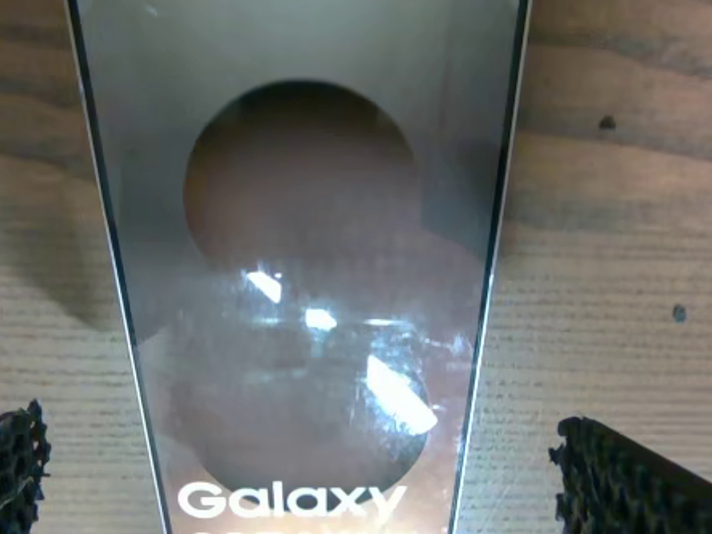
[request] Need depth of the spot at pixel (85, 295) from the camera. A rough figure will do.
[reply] Roughly 11 cm from the viewpoint.
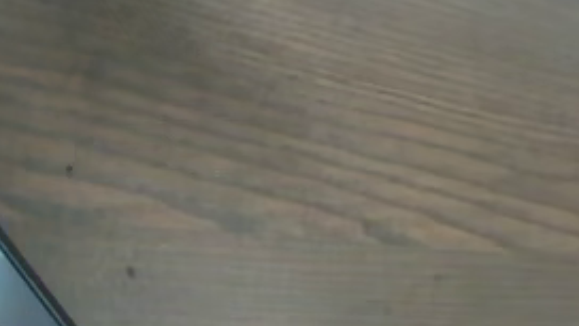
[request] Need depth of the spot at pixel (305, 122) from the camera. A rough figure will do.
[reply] Roughly 38 cm from the viewpoint.
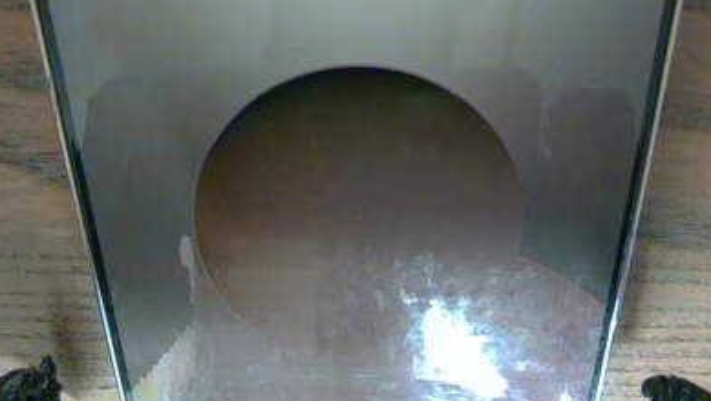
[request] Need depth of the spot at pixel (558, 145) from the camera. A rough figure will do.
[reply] Roughly 9 cm from the viewpoint.
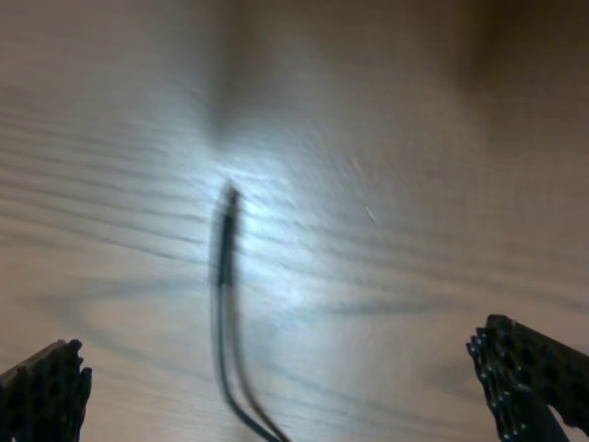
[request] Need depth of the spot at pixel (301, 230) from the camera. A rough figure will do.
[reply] Roughly 16 cm from the viewpoint.
